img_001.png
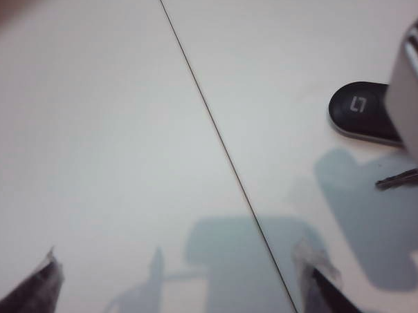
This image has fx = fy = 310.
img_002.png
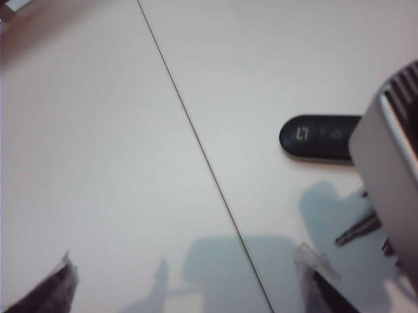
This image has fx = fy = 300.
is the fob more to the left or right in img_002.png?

right

